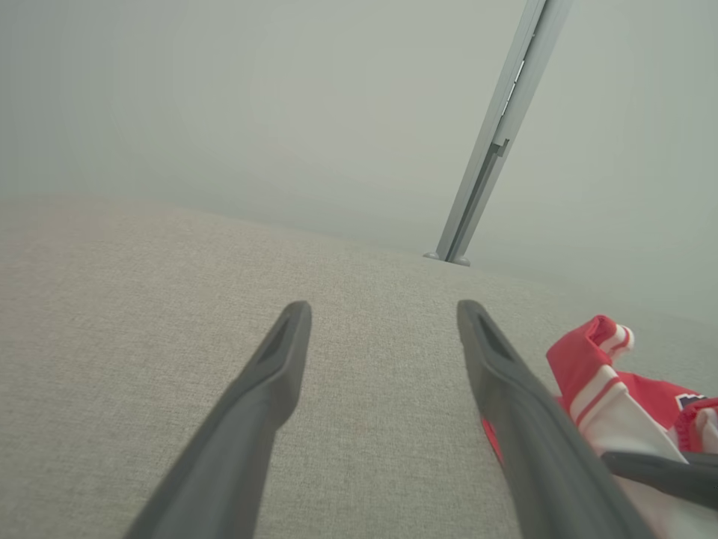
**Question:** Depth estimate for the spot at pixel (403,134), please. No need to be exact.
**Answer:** The spot at pixel (403,134) sits about 65 centimeters away.

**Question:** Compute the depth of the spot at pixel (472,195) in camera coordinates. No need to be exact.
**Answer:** 71 centimeters, roughly.

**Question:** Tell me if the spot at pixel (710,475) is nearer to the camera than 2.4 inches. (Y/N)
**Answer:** N

